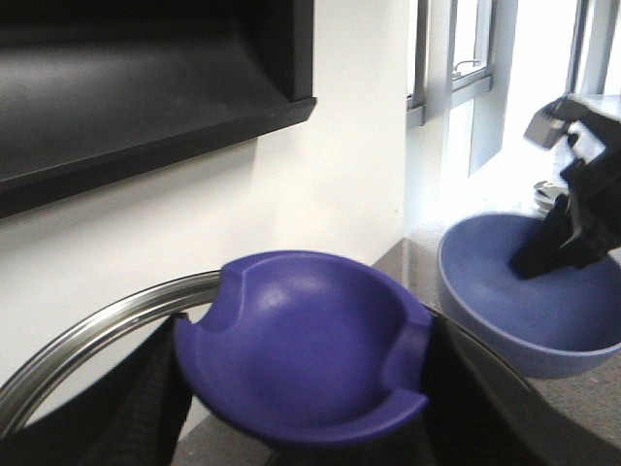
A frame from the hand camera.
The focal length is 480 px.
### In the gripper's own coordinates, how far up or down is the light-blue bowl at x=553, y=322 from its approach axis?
6.2 in down

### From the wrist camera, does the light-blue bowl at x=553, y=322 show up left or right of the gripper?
Right

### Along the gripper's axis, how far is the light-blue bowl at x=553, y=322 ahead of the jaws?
9.9 in

